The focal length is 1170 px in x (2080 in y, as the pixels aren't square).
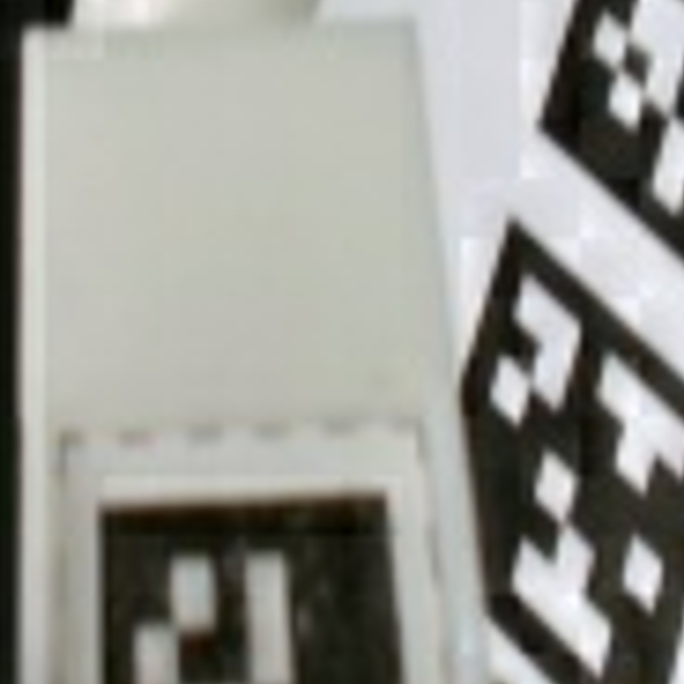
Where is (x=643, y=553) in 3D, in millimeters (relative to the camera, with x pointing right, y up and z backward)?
(57, -22, -240)

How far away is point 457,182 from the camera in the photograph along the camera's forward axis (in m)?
0.25

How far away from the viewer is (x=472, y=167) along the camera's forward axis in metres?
0.25

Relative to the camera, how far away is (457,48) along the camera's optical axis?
0.849 ft

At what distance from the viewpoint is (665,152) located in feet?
0.86

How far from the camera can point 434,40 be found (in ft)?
0.85

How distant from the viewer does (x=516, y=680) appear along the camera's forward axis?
228 mm

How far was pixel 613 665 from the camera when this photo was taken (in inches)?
9.18

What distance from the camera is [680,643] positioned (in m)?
0.24

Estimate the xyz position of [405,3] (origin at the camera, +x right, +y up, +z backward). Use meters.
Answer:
(0.014, 0.042, -0.259)

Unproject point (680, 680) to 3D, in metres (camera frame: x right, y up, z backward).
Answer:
(0.062, -0.035, -0.235)

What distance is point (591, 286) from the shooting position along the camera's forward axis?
0.825 feet
